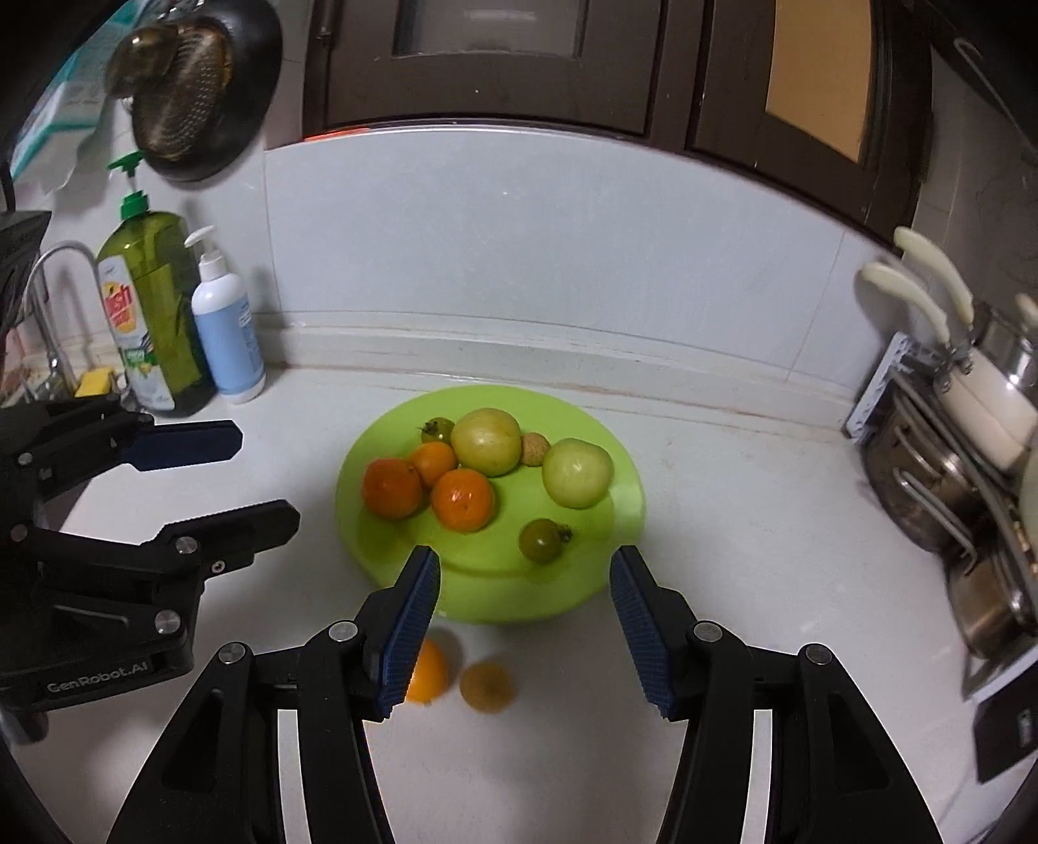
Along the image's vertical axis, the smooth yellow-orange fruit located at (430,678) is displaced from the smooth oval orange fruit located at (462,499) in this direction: down.
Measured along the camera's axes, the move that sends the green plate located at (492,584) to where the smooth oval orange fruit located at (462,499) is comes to 19 mm to the left, 50 mm up and 16 mm forward.
